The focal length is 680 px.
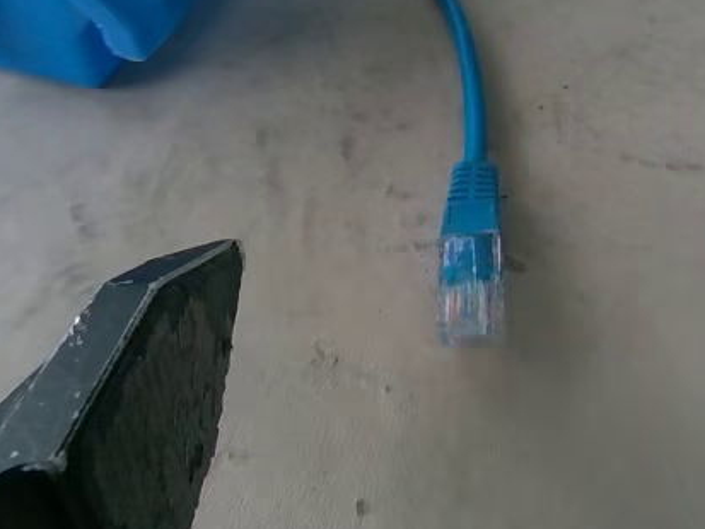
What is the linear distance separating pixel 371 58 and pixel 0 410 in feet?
0.442

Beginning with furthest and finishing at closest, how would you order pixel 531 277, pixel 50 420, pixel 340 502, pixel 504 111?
pixel 504 111 > pixel 531 277 > pixel 340 502 > pixel 50 420

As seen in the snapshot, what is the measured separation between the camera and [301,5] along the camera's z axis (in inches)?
7.50

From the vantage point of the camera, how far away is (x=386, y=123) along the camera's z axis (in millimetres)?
163

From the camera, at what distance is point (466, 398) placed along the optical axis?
126 millimetres

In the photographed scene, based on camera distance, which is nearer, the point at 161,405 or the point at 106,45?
the point at 161,405

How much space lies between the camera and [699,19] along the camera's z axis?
18.3cm

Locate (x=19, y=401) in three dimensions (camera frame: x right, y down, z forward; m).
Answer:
(-0.031, 0.013, 0.067)

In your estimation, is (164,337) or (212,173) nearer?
(164,337)

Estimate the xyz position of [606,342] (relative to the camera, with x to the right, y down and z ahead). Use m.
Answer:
(0.050, 0.015, 0.129)

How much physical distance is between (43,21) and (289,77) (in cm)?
5.6

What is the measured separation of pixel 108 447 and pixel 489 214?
0.290 ft

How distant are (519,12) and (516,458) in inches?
5.04

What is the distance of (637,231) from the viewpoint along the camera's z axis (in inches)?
5.65

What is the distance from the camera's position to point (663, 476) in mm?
112

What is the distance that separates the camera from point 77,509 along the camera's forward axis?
62 millimetres

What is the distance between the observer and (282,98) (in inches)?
6.63

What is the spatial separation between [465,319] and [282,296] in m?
0.038

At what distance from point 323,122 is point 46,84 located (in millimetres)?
71

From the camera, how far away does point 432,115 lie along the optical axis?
165 millimetres

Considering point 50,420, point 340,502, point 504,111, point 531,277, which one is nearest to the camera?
point 50,420

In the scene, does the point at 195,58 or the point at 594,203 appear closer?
the point at 594,203

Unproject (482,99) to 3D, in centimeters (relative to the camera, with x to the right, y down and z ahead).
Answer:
(3.2, -4.0, 16.2)
